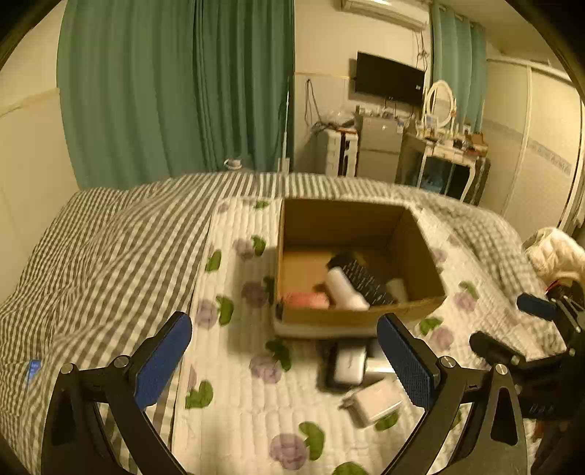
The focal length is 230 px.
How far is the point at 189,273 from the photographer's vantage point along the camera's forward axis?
1.058ft

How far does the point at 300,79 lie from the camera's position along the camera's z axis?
5.345ft

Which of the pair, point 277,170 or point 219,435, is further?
point 277,170

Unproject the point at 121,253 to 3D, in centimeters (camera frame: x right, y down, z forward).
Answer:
(-26.1, 0.5, 29.6)

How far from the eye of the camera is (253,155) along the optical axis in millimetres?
2123

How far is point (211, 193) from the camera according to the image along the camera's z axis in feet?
1.63

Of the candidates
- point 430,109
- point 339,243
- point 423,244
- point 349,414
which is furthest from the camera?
point 430,109

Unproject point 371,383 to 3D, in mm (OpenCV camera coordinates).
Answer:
(118, 178, 247)

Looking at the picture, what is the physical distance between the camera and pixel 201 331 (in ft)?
0.91

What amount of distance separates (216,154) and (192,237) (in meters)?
2.05

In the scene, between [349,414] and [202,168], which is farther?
[202,168]

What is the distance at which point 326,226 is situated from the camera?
38.0 cm

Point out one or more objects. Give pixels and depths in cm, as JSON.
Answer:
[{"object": "white adapter", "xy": [377, 400], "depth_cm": 21.6}, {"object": "black remote", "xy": [366, 280], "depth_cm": 34.0}, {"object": "dressing table", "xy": [450, 154], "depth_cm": 152.9}, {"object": "white floral quilt", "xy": [238, 365], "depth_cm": 25.6}, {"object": "open cardboard box", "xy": [421, 238], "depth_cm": 30.2}, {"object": "fridge", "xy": [378, 150], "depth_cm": 167.4}]

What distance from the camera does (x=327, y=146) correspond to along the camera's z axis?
1.65m

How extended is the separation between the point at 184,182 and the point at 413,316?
2.008ft

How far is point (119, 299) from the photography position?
22.9 centimetres

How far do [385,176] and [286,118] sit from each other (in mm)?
1078

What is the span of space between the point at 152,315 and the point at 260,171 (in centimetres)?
219.2
